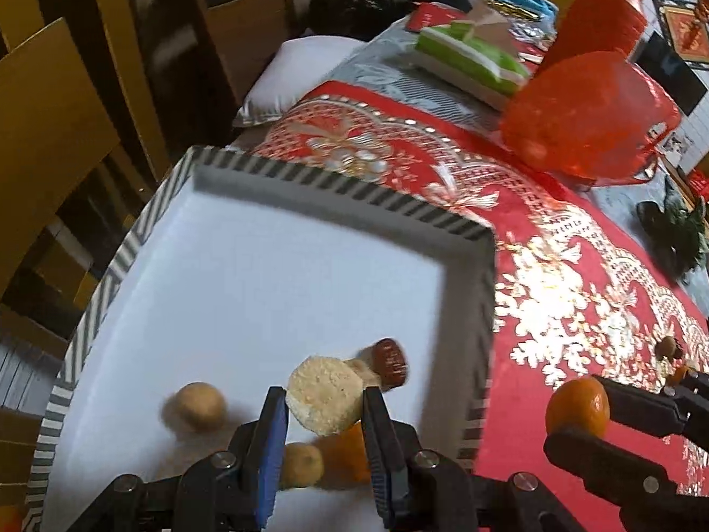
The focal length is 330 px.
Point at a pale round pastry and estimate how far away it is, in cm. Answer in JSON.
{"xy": [323, 391], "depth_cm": 11.8}
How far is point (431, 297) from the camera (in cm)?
21.3
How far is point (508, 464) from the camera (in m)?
0.18
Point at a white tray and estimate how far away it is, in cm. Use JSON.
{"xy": [257, 273], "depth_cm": 20.8}
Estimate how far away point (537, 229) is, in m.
0.26
